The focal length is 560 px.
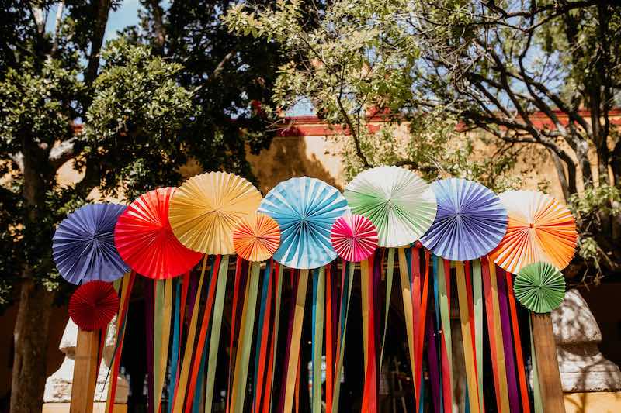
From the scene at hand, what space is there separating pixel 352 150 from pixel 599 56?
10.1 feet

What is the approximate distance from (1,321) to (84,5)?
6.25m

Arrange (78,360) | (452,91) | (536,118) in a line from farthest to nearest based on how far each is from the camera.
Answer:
(536,118)
(452,91)
(78,360)

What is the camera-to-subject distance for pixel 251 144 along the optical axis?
7.69 meters

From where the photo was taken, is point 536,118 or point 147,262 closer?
point 147,262

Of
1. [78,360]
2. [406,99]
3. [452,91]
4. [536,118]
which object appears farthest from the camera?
[536,118]

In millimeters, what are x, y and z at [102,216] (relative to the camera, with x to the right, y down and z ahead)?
(-1278, 62, 3426)

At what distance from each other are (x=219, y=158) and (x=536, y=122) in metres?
5.47

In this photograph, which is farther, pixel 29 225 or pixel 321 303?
pixel 29 225

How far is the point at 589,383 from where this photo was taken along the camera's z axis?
542cm

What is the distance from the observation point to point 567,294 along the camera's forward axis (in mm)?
5867

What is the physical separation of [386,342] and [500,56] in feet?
16.8

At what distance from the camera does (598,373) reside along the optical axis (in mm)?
5457

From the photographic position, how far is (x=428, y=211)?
10.6 ft

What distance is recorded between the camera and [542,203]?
3.32 metres

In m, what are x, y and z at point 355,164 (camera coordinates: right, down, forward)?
(0.59, -0.55, 7.31)

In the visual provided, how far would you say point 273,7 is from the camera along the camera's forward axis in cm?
722

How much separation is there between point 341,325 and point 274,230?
2.30 feet

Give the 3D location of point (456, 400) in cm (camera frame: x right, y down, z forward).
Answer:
(154, 204, 584)

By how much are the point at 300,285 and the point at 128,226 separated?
109cm

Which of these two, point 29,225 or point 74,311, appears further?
point 29,225

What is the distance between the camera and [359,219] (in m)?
3.21

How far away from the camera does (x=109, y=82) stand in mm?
6285
